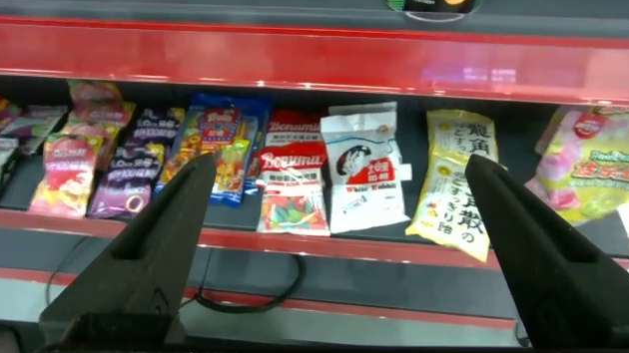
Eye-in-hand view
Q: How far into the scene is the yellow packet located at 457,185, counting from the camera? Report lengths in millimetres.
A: 596
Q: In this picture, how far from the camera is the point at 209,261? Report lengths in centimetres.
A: 95
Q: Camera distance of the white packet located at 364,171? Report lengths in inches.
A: 23
